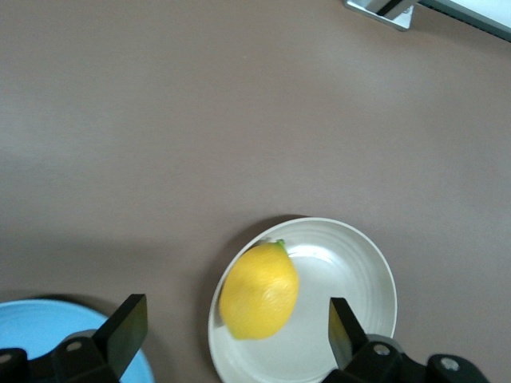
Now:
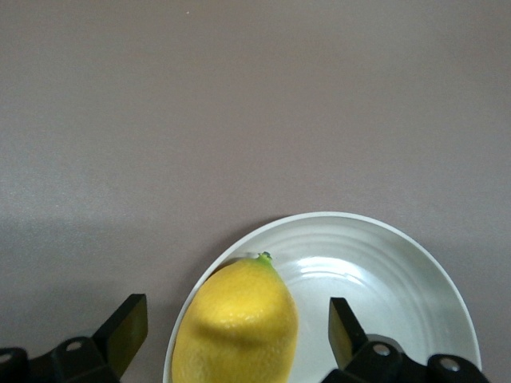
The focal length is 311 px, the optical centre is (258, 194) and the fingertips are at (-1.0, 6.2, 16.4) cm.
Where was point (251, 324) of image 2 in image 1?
[276, 283]
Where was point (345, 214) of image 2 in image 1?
[333, 220]
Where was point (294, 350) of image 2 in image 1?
[295, 300]
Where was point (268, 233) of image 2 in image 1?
[283, 227]
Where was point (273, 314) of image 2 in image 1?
[288, 279]
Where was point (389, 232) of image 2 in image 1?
[357, 235]
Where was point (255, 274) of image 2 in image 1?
[277, 253]
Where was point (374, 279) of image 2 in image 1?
[342, 262]
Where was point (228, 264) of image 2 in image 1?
[258, 245]
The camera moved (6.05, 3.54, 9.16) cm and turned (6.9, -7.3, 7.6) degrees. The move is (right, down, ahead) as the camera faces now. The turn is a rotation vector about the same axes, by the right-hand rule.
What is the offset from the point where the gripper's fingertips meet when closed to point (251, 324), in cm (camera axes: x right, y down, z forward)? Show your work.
Same point in image 1: (276, 283)
Lens distortion: small
Without the rotation = (276, 283) rotated by (-6.9, 7.3, -7.6) degrees = (333, 321)
Disparity in x = 333 - 251 = 82 px
Pixels from centre = 333 - 258 = 75 px
Depth = (focal length * move right - pixels from centre * move ahead) / disparity = (311 * 6.05 - 75 * 9.16) / 82 = (1881.55 - 687) / 82 = 1194.55 / 82 = 14.6 cm
Right of the camera = (x - centre x) * depth / focal length = (251 - 258) * 14.6 / 311 = -0.3 cm
Down from the camera = (y - centre y) * depth / focal length = (324 - 194) * 14.6 / 311 = 6.1 cm
Offset = (right, down, depth) - fingertips = (-0.3, 6.1, 14.6) - (-1.0, 6.2, 16.4) = (0.7, -0.1, -1.8) cm
If I closed now, would that point be between the fingertips? yes
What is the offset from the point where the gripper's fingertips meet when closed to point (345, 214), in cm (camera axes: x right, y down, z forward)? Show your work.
Same point in image 1: (333, 220)
Lens distortion: small
Without the rotation = (333, 220) rotated by (-6.9, 7.3, -7.6) degrees = (384, 247)
Disparity in x = 384 - 345 = 39 px
Pixels from centre = 384 - 258 = 126 px
Depth = (focal length * move right - pixels from centre * move ahead) / disparity = (311 * 6.05 - 126 * 9.16) / 39 = (1881.55 - 1154.16) / 39 = 727.39 / 39 = 18.7 cm
Right of the camera = (x - centre x) * depth / focal length = (345 - 258) * 18.7 / 311 = 5.2 cm
Down from the camera = (y - centre y) * depth / focal length = (214 - 194) * 18.7 / 311 = 1.2 cm
Offset = (right, down, depth) - fingertips = (5.2, 1.2, 18.7) - (-1.0, 6.2, 16.4) = (6.2, -5.0, 2.3) cm
If I closed now, would that point be between the fingertips? no
